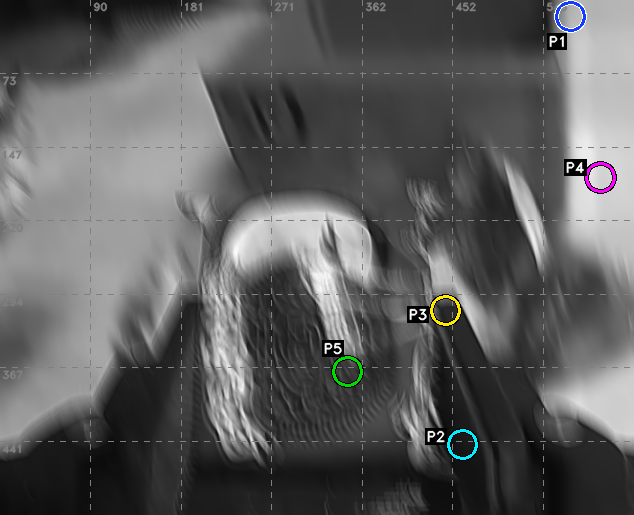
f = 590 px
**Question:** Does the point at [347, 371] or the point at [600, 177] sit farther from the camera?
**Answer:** the point at [600, 177]

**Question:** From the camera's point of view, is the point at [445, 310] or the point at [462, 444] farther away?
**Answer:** the point at [445, 310]

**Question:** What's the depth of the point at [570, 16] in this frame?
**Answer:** 47.3 cm

